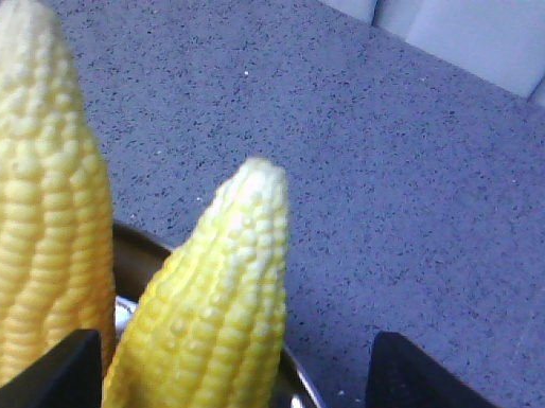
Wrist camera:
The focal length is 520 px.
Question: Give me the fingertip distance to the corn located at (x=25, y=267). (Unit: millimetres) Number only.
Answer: 62

